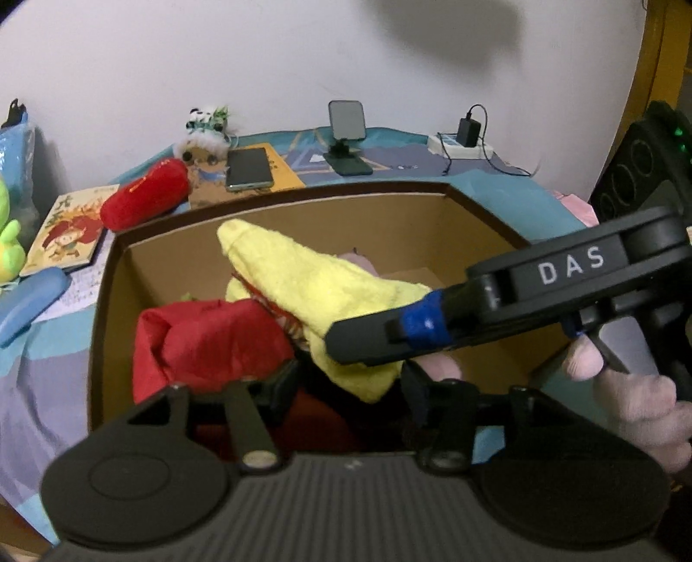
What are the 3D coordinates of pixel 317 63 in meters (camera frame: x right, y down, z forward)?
(-0.070, -0.428, 0.509)

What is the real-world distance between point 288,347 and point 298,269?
0.137ft

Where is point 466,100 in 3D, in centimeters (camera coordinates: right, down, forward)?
(28.5, -46.6, 67.8)

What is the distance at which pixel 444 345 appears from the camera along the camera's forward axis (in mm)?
106

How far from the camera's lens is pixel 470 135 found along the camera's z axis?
0.641 metres

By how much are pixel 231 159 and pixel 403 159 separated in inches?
13.47

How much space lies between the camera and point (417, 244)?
33.9cm

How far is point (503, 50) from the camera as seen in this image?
0.593 meters

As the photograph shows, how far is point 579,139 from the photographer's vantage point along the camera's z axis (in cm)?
92.2

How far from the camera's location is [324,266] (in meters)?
0.174

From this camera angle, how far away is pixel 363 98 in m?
0.598

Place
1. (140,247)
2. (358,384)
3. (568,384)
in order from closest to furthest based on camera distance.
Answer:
(358,384) < (140,247) < (568,384)

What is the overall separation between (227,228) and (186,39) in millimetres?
494

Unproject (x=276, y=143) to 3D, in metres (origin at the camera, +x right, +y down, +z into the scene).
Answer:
(-0.155, -0.288, 0.592)

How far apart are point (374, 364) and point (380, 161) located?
0.554 metres

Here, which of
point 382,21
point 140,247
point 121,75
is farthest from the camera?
point 382,21

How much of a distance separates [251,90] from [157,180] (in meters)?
0.265

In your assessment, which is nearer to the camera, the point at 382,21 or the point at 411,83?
the point at 382,21

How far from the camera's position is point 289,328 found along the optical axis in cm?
17.0

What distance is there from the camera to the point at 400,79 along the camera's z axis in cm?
59.0

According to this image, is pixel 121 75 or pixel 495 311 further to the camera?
pixel 121 75

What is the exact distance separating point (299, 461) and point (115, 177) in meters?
0.669

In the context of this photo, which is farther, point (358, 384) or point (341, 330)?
point (358, 384)
